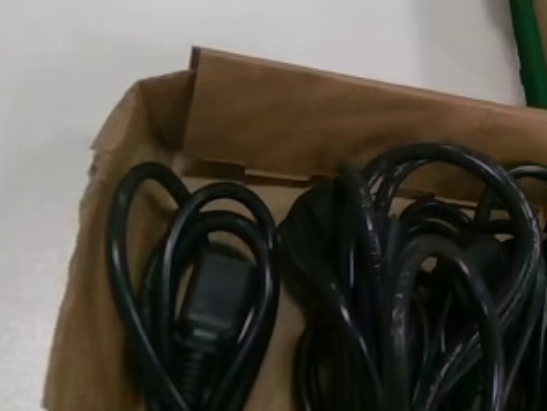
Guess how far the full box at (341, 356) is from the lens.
That's 25.0 cm.
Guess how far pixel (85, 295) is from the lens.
That's 23.5 cm.
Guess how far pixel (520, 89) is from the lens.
That's 37.1 cm.
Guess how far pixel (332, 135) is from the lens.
That's 29.6 cm.
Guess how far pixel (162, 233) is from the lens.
That's 29.0 cm.
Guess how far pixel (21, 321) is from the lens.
That's 27.7 cm.
